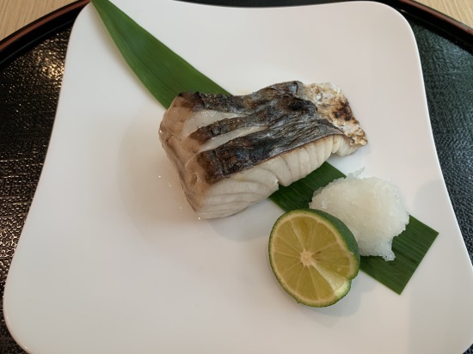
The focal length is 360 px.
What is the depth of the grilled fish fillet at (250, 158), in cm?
18.7
